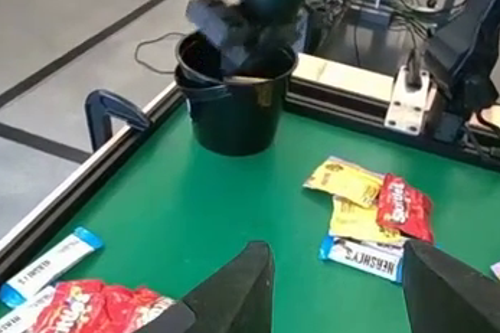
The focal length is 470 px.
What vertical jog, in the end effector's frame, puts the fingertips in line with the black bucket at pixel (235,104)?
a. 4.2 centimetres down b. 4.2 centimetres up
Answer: a. 4.2 centimetres down
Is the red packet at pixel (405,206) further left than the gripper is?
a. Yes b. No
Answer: b. No
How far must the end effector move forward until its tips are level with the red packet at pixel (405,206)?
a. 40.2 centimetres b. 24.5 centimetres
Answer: a. 40.2 centimetres
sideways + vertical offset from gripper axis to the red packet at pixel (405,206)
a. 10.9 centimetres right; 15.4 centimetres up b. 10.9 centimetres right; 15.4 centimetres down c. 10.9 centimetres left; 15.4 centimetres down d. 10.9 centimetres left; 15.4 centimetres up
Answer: b. 10.9 centimetres right; 15.4 centimetres down
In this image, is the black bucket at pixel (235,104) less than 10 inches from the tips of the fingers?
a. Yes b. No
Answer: b. No
